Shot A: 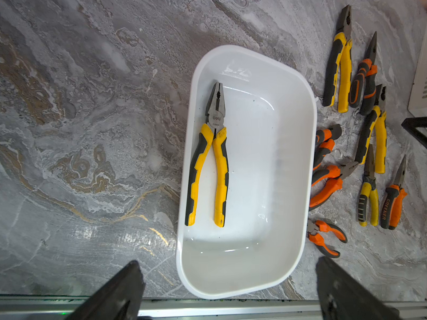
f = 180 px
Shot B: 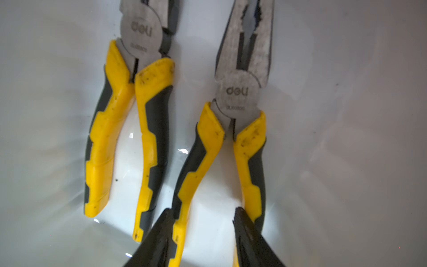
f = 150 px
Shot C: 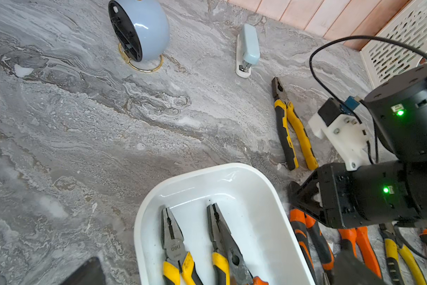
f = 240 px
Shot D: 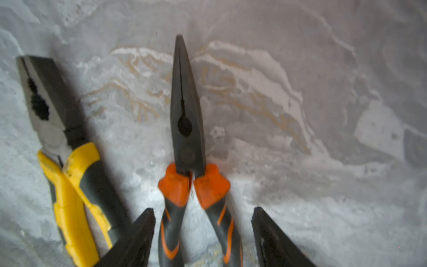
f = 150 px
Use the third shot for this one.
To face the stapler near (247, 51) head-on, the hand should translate 5.0 centimeters to the right and 1.7 centimeters up.
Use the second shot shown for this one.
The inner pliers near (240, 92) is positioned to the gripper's right.
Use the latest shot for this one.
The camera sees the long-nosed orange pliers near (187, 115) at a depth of 7.8 centimeters.
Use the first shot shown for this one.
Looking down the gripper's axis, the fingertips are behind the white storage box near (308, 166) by 13.9 centimeters.
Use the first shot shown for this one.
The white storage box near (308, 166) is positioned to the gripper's right.
